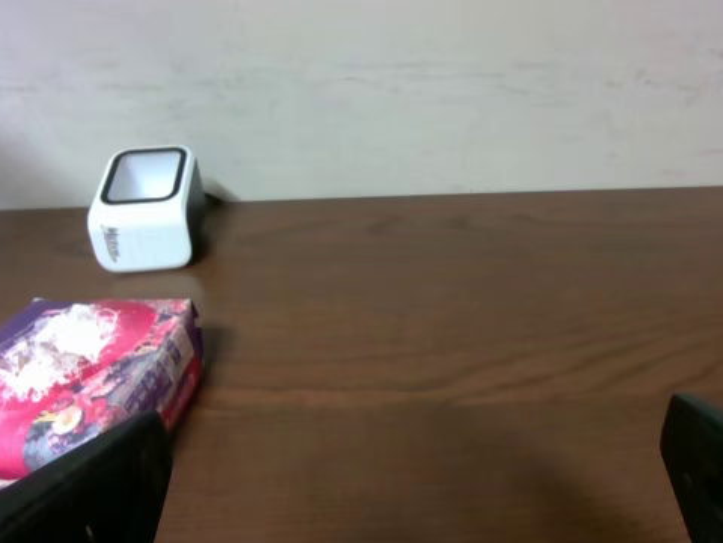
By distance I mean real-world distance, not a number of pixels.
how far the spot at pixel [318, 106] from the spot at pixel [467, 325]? Estimated: 31.8 cm.
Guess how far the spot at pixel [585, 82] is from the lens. Roughly 52.8 cm.
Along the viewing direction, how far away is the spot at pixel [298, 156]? It's about 59.1 cm away.
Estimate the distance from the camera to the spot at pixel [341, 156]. About 58.9 cm from the camera.
